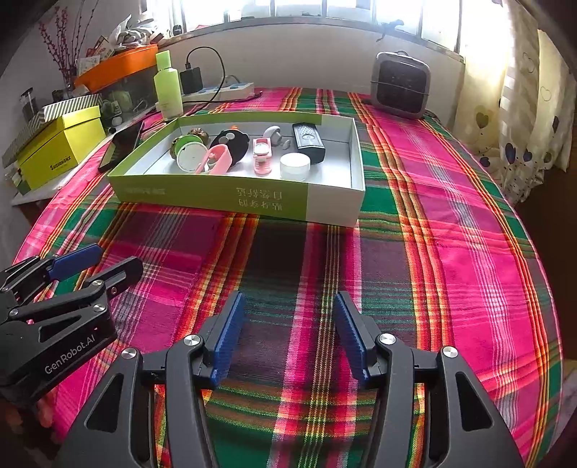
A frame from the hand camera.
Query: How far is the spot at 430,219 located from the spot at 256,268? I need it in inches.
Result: Roughly 6.1 in.
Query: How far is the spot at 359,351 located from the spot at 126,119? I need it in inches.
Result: Roughly 28.9 in.
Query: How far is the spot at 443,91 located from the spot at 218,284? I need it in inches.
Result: Roughly 30.5 in.
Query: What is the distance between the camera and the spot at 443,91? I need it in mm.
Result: Roughly 432 mm.
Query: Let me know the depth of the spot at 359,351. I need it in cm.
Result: Roughly 7.2 cm.
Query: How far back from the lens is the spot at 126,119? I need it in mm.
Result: Roughly 444 mm.
